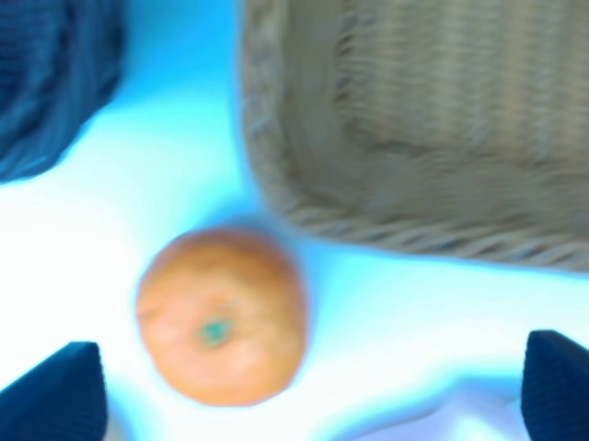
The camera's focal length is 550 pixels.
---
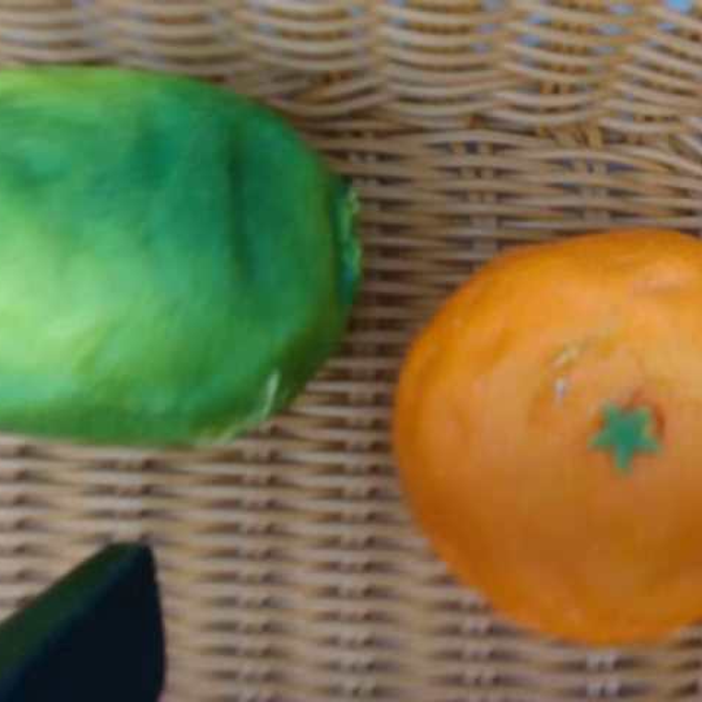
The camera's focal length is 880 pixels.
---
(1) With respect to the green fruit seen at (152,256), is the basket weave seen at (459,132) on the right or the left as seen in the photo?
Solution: Right
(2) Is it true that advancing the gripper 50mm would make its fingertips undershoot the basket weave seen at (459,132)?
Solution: Yep
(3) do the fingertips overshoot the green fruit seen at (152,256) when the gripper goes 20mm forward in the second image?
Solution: Nope
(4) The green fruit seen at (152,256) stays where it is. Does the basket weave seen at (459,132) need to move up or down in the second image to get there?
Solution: Down
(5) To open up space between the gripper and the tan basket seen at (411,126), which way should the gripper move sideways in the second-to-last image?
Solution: Left
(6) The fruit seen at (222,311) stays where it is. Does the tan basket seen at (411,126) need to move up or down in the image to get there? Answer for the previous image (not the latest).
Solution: Down
